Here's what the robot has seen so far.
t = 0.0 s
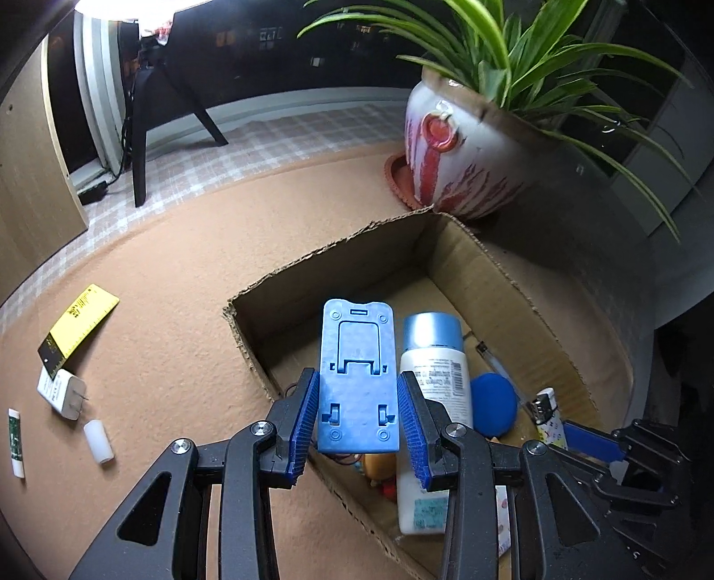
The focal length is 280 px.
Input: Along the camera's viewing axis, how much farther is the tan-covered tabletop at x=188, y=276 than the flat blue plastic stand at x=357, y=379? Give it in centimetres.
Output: 7.3 cm
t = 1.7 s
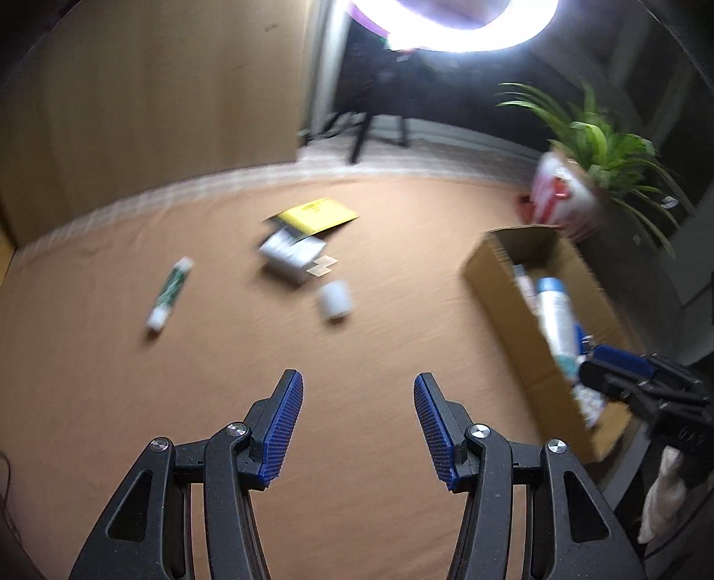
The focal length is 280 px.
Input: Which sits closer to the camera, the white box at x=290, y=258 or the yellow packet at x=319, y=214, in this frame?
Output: The white box
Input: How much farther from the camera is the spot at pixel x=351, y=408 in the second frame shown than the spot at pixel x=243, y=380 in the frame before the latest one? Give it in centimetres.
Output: 3.3 cm
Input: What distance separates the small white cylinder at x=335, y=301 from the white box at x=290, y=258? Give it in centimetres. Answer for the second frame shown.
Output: 5.5 cm
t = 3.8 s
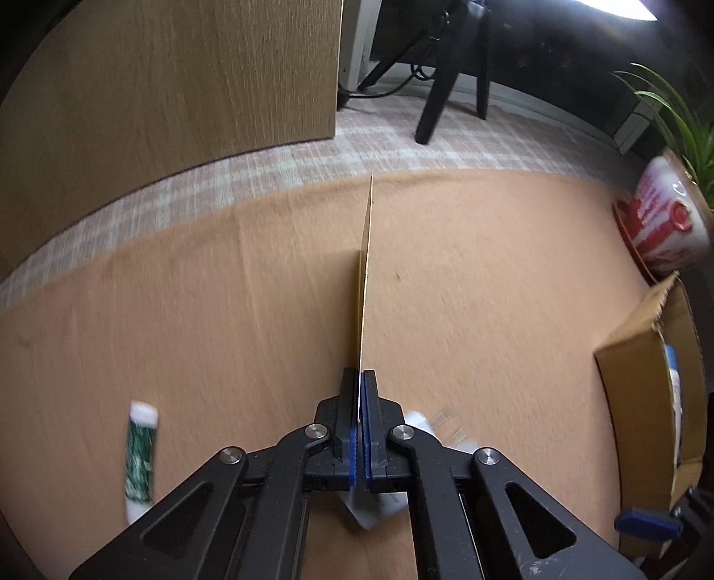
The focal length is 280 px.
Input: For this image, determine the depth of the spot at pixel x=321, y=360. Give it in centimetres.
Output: 13.0 cm
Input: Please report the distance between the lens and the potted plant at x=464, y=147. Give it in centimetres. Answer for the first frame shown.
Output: 18.6 cm
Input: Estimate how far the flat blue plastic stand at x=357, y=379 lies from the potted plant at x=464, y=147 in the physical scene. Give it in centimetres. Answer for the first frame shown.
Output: 19.5 cm
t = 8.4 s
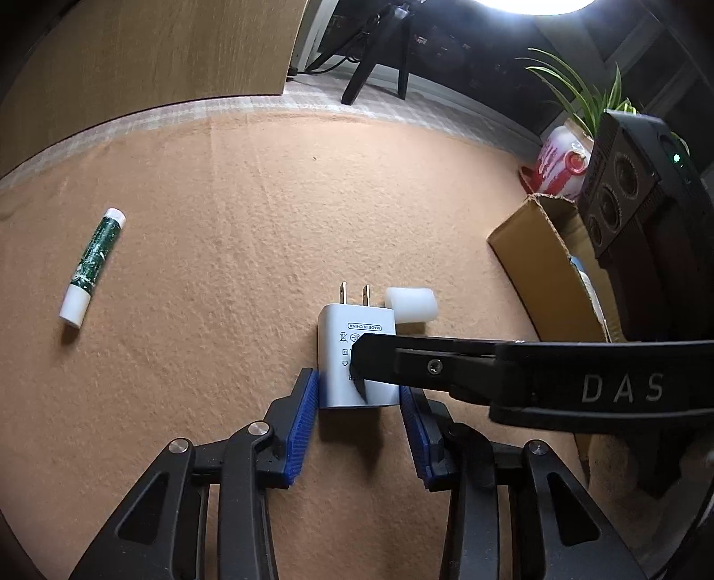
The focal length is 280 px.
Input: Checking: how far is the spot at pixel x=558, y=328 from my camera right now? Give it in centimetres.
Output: 19.0 cm
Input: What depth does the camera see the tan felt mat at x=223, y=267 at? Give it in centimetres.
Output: 13.6 cm
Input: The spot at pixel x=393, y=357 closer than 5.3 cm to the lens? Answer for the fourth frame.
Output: Nope
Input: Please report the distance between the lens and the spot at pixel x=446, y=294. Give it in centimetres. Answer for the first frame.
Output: 23.0 cm
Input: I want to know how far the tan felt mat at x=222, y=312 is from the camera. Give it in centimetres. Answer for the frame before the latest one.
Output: 13.1 cm
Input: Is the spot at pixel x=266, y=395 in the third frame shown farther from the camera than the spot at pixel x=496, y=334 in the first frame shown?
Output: Nope
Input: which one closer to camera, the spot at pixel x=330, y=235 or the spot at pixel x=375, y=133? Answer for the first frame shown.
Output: The spot at pixel x=330, y=235
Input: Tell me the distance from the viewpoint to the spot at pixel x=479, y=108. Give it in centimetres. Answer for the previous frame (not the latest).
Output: 25.4 cm
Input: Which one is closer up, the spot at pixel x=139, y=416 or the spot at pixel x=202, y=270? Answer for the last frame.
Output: The spot at pixel x=139, y=416
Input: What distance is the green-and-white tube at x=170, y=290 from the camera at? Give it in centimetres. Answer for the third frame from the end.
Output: 20.8 cm
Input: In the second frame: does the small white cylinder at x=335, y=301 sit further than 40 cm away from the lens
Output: Nope
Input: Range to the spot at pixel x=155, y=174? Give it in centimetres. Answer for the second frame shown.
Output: 27.6 cm
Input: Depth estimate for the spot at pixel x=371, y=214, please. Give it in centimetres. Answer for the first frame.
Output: 27.1 cm
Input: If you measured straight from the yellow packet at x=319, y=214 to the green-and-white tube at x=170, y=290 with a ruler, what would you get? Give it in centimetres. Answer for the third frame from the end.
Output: 17.7 cm
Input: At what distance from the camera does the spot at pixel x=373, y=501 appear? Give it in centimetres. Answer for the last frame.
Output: 11.3 cm
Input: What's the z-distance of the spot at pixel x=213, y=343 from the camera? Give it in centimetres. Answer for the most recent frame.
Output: 11.9 cm
